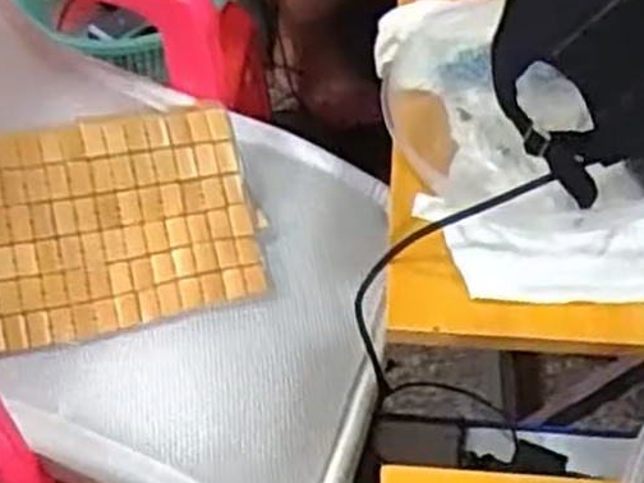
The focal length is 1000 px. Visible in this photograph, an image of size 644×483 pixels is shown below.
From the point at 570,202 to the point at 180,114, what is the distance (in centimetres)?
40.2

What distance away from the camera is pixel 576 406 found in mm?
1002

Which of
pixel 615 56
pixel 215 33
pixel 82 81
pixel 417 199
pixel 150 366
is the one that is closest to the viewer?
pixel 615 56

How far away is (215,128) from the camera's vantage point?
35.38 inches

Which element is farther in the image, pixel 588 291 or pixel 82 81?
pixel 82 81

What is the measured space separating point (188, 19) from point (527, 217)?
1.775 ft

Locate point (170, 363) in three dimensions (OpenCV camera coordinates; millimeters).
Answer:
(-124, 100, 813)

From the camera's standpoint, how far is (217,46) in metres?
1.14

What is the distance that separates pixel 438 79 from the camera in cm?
80.1

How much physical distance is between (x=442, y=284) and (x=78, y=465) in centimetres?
30.3

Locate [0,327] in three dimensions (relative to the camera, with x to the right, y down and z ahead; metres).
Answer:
(-0.265, 0.071, 0.814)

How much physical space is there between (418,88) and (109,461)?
1.224 feet

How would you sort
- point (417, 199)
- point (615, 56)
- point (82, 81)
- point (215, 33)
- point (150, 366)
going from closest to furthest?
point (615, 56), point (417, 199), point (150, 366), point (82, 81), point (215, 33)

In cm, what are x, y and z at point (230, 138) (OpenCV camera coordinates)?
(-8.3, -9.3, 90.7)

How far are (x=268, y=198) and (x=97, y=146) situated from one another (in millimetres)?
176

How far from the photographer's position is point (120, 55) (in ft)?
3.49

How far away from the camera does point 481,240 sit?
0.68 m

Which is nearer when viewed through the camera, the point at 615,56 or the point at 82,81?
the point at 615,56

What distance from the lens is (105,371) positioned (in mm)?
808

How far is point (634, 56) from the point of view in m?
0.61

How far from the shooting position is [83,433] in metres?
0.75

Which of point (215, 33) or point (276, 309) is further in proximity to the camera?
point (215, 33)

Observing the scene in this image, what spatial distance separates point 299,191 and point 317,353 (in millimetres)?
211
